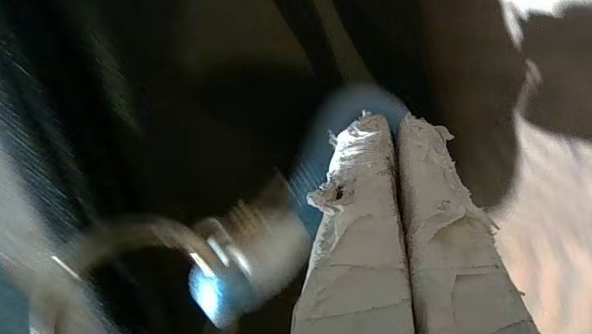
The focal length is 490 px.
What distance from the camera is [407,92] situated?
0.709 ft

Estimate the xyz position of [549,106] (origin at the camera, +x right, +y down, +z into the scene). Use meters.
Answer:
(0.109, -0.026, 0.204)

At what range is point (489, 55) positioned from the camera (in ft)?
0.688

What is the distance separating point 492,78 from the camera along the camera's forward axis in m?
0.213

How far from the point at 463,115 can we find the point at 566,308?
11.4 centimetres

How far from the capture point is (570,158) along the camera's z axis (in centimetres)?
20.8

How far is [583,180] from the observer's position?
8.19 inches

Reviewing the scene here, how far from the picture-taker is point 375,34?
0.652 feet

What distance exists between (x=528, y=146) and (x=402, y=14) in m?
0.082

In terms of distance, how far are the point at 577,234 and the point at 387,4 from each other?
13.8 cm

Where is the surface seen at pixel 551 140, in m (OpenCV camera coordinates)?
(0.113, -0.012, 0.209)

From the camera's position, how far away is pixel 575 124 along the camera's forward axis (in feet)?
0.657

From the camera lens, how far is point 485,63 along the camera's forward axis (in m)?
0.212

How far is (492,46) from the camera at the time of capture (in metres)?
0.207

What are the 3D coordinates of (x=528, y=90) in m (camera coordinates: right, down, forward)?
(0.101, -0.033, 0.206)
